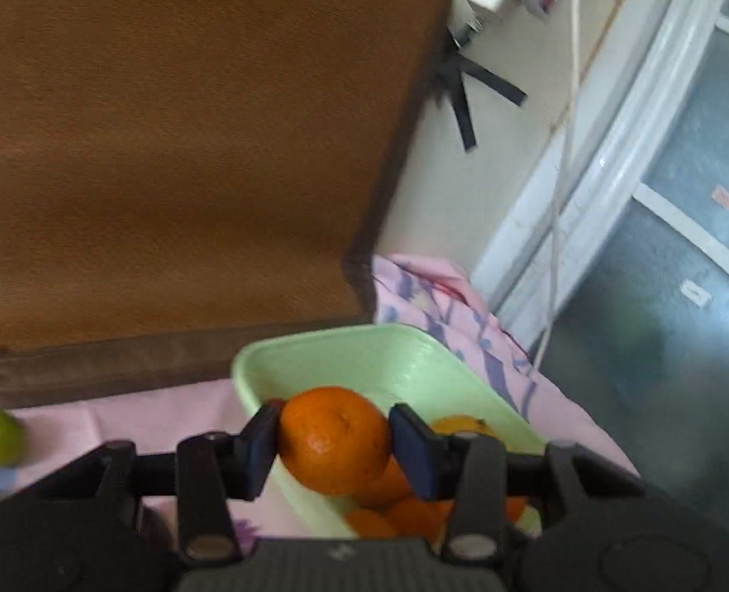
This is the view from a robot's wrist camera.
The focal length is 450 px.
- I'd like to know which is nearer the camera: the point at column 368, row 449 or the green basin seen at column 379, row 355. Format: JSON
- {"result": "point at column 368, row 449"}
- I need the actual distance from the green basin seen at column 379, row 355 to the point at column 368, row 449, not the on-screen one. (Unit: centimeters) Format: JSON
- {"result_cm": 19.6}
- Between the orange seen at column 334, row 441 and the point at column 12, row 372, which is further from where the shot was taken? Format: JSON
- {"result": "point at column 12, row 372"}
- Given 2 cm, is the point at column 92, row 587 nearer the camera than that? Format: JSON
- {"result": false}
